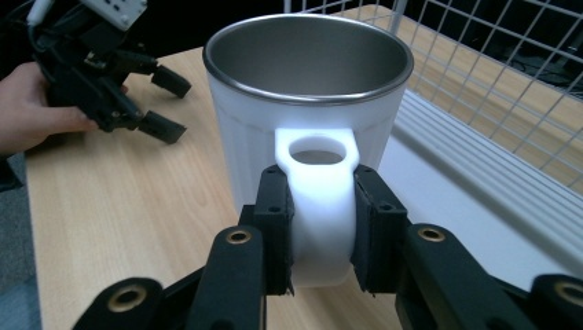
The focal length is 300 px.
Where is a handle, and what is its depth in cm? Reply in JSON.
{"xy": [316, 153], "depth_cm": 9.9}
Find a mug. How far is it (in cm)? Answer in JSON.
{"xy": [307, 106], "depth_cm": 9.0}
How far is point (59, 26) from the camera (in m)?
0.229
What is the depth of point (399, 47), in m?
0.126
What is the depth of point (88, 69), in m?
0.251
